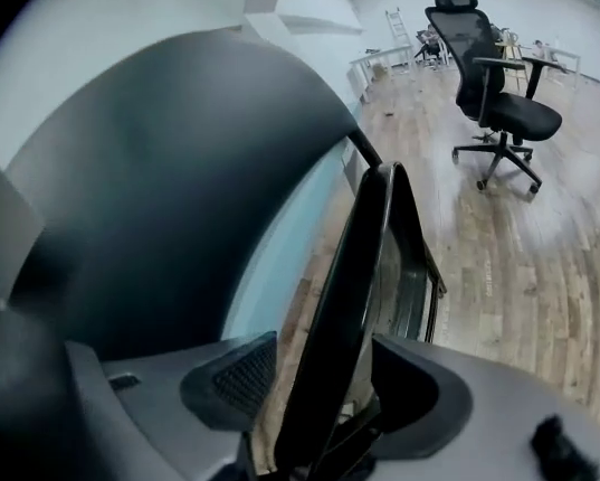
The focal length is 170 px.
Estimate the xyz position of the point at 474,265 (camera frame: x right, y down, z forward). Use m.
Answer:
(0.807, 0.106, 0.546)

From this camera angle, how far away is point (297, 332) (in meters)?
0.914

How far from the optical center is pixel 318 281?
1041 mm

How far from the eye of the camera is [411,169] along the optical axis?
1.074 m

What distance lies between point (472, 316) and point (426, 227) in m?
0.512

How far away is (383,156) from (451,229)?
0.956 meters

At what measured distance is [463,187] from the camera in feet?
2.503

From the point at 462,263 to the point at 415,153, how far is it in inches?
40.29

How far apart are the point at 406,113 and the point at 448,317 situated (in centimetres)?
231.1

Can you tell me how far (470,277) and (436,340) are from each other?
0.331m

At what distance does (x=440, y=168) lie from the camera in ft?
3.057

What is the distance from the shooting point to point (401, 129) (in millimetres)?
1443

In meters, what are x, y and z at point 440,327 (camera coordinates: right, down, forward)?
(0.587, 0.362, 0.517)

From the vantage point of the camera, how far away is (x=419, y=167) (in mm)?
1044

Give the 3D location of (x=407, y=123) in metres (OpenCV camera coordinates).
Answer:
(1.143, -1.326, 1.461)

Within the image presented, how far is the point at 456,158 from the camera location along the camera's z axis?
0.891m

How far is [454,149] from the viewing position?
2.818ft
